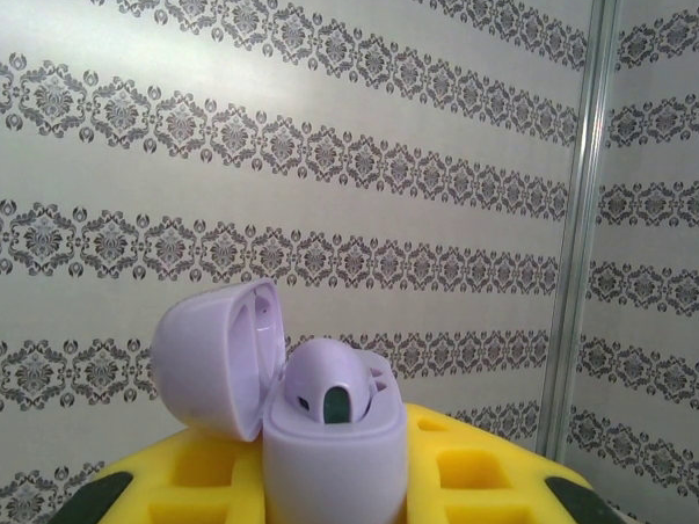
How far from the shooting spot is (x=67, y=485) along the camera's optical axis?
0.46 meters

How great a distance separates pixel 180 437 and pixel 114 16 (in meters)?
0.51

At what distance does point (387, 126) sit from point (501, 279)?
33.1 cm

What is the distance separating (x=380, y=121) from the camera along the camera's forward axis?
2.045 feet

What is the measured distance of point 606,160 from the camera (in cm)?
81.5

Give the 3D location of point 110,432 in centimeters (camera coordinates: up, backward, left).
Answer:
(-18.4, -47.8, 25.6)

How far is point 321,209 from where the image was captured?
587mm

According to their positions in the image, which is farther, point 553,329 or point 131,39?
point 553,329

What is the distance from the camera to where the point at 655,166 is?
74.9 cm

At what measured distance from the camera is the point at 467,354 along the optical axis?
750mm

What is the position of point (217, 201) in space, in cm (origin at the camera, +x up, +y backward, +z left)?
(7.0, -51.7, 15.1)

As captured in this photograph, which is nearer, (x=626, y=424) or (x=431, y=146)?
(x=431, y=146)

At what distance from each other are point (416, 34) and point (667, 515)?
80.9 cm

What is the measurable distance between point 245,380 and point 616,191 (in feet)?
2.90

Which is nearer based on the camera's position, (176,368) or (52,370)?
(176,368)

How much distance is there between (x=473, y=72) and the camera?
27.65 inches

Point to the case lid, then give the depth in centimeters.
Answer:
(209,354), 6.2 centimeters

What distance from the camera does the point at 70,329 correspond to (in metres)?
0.45

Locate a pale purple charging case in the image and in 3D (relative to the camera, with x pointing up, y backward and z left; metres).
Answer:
(336, 453), at (-0.024, -0.057, 0.002)
